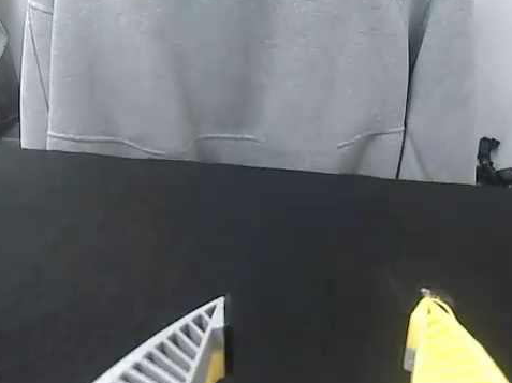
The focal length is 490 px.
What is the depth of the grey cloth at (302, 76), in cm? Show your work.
Actual size ≈ 46.2 cm
Edge pixels: (23, 76), (472, 76)
Size in pixels = 472 - 23 = 449 px
Depth = focal length × actual size / size in pixels = 490 × 46.2 / 449 = 50.4 cm
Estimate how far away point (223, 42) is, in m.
0.482
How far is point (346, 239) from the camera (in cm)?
41.5
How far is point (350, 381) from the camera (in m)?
0.307
